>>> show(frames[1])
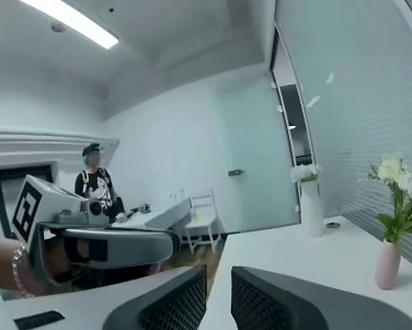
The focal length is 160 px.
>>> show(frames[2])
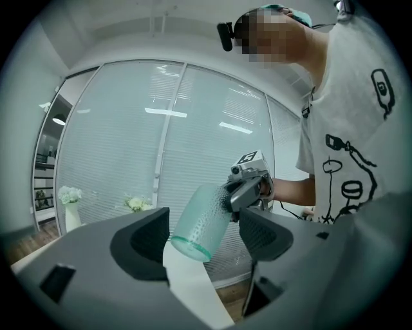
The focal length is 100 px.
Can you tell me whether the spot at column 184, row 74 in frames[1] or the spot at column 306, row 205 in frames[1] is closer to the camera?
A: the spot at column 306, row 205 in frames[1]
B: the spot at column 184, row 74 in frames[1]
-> A
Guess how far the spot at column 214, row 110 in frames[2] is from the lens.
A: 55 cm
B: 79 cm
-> B
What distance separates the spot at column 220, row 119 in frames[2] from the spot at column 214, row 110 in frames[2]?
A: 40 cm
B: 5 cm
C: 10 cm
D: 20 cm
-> C
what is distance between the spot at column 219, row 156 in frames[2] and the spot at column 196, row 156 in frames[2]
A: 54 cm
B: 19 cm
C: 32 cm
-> B
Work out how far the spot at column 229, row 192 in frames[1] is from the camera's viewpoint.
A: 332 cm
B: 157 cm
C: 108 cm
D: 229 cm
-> D
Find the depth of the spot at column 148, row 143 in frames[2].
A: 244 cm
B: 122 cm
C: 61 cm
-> C
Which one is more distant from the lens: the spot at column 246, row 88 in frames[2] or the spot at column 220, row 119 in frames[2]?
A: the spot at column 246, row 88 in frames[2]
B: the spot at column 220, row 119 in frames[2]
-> A
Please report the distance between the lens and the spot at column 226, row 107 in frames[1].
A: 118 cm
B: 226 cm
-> B
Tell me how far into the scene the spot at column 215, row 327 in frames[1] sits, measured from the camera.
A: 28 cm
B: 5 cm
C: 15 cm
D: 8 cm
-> A
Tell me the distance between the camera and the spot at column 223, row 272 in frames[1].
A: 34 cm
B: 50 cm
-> B
